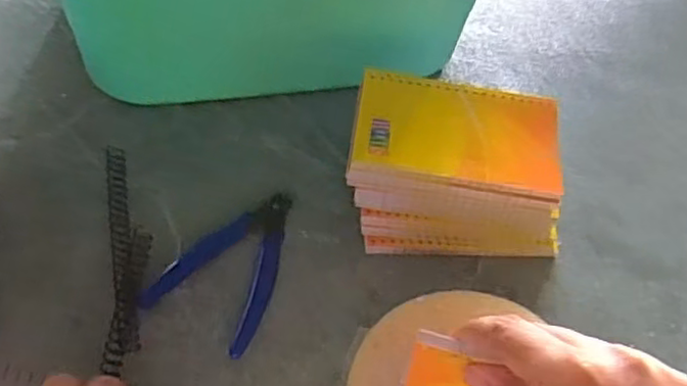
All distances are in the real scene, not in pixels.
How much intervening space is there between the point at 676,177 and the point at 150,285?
0.39 metres

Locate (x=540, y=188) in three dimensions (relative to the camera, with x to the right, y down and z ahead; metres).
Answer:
(0.122, -0.003, 0.431)

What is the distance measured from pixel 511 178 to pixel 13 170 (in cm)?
33.0

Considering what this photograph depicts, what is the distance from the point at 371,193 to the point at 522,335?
0.656ft

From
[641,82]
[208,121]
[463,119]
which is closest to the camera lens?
[463,119]

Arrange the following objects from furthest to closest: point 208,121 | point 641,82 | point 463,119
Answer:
point 641,82 → point 208,121 → point 463,119

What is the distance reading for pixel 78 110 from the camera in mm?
510

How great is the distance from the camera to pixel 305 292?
439 millimetres

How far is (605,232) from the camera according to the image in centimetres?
49.1

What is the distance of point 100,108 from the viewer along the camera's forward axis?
51.3cm

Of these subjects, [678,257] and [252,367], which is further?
[678,257]

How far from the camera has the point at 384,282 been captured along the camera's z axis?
452 mm

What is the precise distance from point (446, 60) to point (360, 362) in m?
0.28

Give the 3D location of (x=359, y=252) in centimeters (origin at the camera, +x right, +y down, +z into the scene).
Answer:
(1.1, 4.0, 46.1)

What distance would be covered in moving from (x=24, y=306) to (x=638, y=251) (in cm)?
40.2

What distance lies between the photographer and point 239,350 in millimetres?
404

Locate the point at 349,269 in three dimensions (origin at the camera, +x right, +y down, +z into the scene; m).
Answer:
(0.004, 0.050, 0.453)

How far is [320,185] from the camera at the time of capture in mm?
486

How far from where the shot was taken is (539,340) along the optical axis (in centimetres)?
25.8

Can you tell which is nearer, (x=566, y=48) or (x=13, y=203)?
(x=13, y=203)

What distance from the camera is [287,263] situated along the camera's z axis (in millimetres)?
450

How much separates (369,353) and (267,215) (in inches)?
5.36

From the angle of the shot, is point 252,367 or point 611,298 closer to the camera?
point 252,367
